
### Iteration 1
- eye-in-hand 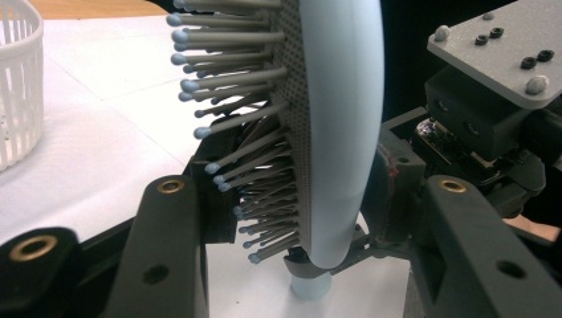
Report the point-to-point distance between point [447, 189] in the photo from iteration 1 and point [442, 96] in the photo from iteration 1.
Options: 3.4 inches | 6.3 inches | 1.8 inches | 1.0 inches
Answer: 3.4 inches
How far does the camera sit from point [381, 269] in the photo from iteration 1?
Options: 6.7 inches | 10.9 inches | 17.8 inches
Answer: 10.9 inches

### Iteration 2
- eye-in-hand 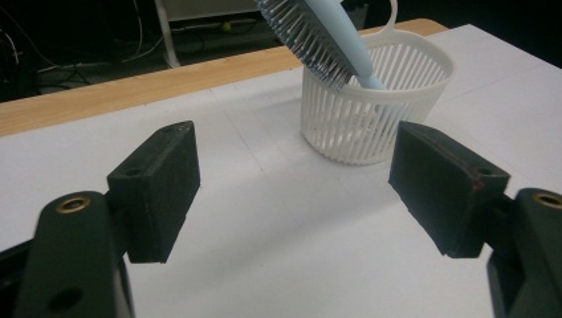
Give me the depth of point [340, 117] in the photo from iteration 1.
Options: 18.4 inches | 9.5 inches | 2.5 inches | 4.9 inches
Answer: 2.5 inches
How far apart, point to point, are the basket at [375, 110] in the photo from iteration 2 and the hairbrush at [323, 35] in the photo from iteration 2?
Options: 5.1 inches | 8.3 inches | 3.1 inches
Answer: 3.1 inches
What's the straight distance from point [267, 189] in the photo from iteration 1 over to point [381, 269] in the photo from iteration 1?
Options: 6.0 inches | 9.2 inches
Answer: 9.2 inches
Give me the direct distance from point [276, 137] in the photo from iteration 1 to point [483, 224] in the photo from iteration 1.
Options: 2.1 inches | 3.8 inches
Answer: 2.1 inches
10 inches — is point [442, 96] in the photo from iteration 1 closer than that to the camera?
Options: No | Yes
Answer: Yes
